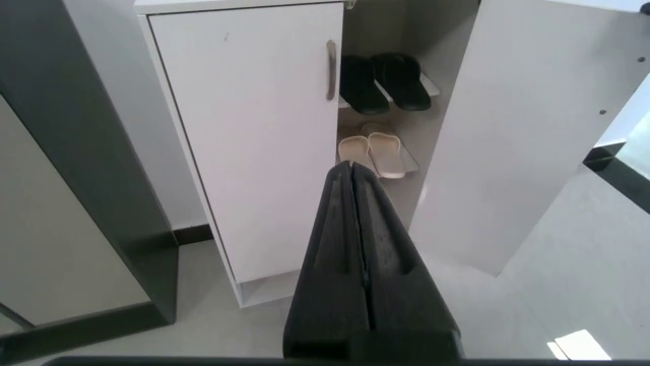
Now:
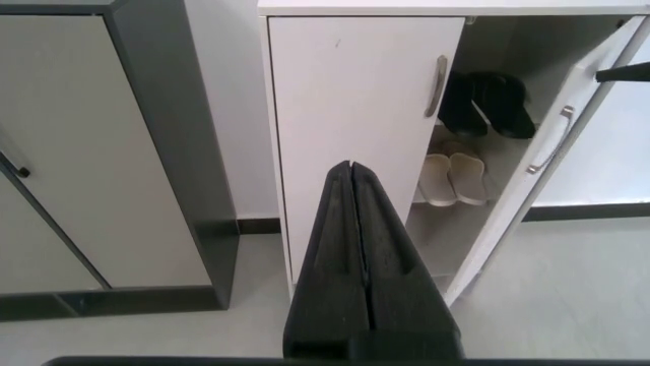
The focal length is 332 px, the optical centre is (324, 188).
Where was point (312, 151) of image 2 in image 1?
[225, 148]
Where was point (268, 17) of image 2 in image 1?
[148, 16]
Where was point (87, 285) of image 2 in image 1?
[5, 329]
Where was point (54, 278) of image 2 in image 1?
out of view
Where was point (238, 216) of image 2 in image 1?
[173, 227]
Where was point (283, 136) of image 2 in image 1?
[192, 136]
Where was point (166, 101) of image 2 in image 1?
[58, 115]
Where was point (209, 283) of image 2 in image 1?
[148, 299]
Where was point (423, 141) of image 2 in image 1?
[329, 124]
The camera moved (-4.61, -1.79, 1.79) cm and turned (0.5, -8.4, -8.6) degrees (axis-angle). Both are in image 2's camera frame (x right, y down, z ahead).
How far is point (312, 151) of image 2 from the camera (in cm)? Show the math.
In image 1: (225, 148)
Lens distortion: small
With the camera's turn undone = (225, 148) rotated by (-0.5, 8.4, 8.6) degrees = (283, 142)
Shift in x = 283 − 312 = -29 px
Pixels from centre = 283 − 324 = -41 px
Depth = (focal length × move right − pixels from centre × move ahead) ÷ shift = (332 × (-4.61) − (-41) × 1.79) ÷ (-29) = (-1530.52 − (-73.39)) ÷ (-29) = -1457.13 ÷ (-29) = 50.2 cm
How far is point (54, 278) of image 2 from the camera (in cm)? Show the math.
In image 1: out of view, so can't triangulate
Depth ≈ 66.9 cm
